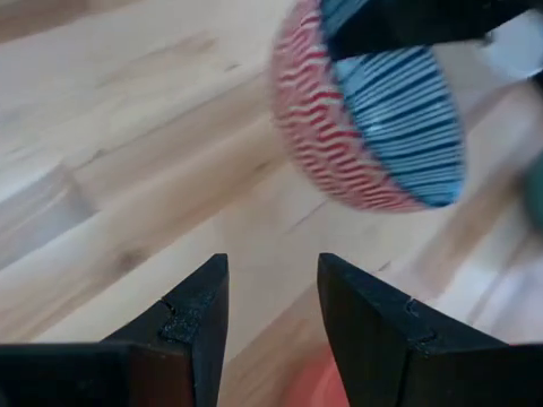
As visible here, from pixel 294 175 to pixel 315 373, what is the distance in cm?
16.4

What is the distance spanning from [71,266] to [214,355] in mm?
190

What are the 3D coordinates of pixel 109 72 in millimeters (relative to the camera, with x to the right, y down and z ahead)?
(-122, -98, 265)

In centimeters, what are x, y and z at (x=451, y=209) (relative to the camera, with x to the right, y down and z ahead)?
(18.3, 0.6, 39.0)

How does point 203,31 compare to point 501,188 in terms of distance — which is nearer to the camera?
point 203,31

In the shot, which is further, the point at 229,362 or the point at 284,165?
the point at 284,165

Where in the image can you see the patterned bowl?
[368, 113]

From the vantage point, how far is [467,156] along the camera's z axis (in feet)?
1.372

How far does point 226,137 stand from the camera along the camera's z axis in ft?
0.989

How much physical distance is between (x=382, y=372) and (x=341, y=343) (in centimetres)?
2.0

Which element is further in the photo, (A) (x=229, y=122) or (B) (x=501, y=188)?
(B) (x=501, y=188)

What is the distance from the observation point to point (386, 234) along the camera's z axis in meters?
0.361

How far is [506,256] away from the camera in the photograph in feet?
1.345

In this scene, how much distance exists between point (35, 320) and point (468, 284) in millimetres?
376

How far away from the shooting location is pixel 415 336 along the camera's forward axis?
6.2 cm

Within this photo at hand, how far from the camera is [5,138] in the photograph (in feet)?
0.730

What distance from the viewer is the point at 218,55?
31.4cm

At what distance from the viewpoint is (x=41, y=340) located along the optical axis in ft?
0.689
